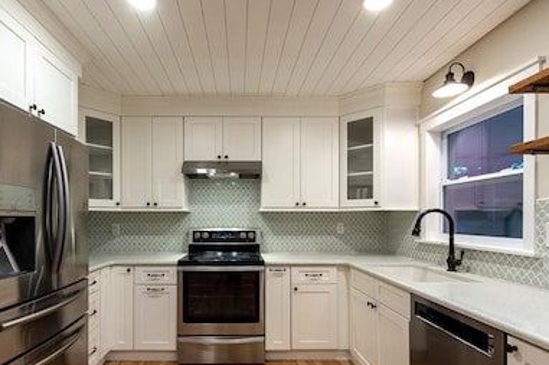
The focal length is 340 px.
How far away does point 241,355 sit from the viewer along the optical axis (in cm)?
288

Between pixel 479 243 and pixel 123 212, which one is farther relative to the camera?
pixel 123 212

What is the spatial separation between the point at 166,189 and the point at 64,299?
1.66 m

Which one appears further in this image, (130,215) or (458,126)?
(130,215)

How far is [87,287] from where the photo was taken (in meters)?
2.11

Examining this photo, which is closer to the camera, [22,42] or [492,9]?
[22,42]

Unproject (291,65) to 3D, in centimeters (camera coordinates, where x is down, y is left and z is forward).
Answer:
(-91, -11, 279)

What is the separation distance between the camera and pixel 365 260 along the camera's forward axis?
3154mm

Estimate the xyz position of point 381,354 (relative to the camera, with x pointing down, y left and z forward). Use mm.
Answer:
(1201, -718, 2392)

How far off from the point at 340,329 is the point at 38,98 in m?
2.91

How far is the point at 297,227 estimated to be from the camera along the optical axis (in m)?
3.73

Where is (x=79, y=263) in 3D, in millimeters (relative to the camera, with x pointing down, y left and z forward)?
(503, 1213, 1961)

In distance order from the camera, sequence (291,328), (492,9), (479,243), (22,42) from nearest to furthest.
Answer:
(22,42)
(492,9)
(479,243)
(291,328)

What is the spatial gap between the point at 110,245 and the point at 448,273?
3.14 metres

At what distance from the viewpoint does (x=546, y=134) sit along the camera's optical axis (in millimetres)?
1939

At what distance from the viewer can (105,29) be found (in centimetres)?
210

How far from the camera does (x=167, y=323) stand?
2.87 m

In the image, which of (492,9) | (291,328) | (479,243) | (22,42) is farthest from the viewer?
(291,328)

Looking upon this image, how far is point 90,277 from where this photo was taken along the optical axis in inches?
95.8

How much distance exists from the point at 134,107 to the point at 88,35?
123cm

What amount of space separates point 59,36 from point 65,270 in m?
1.44

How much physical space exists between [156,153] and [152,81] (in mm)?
711

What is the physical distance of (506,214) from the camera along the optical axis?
2.35 meters
